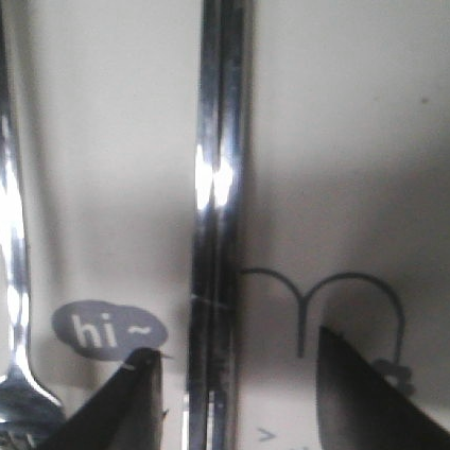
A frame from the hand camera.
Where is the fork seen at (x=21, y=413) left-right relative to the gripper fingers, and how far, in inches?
left 2.2

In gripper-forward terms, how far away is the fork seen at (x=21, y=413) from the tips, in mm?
12

